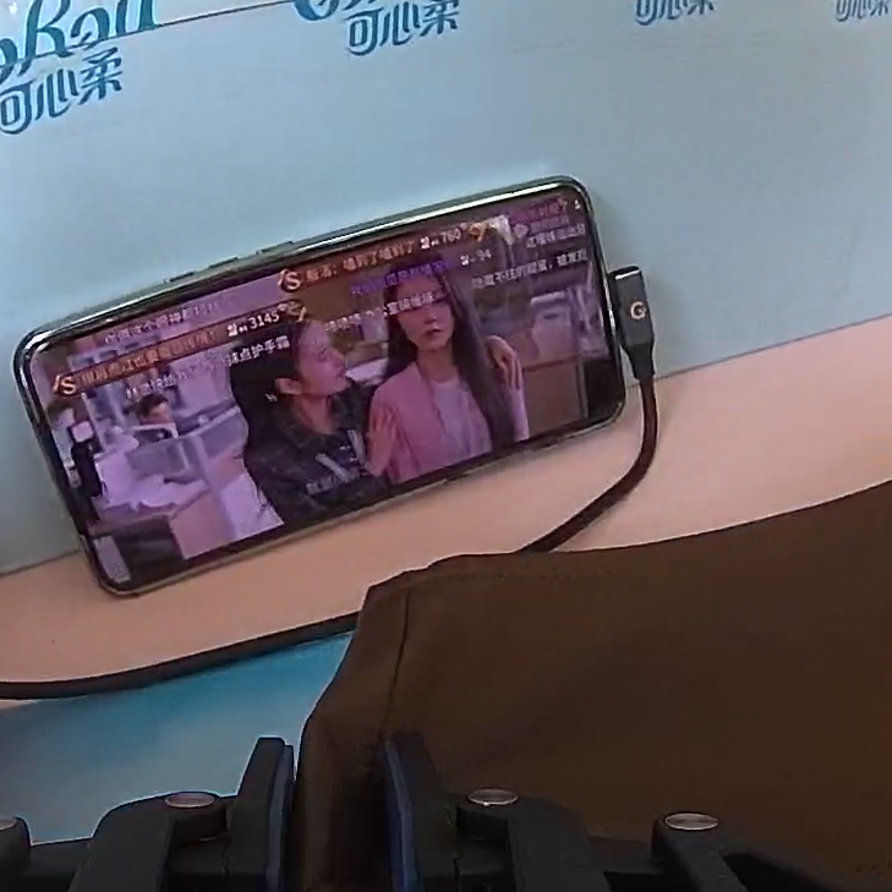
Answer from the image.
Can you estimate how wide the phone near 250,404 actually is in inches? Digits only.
3
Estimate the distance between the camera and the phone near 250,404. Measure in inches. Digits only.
9
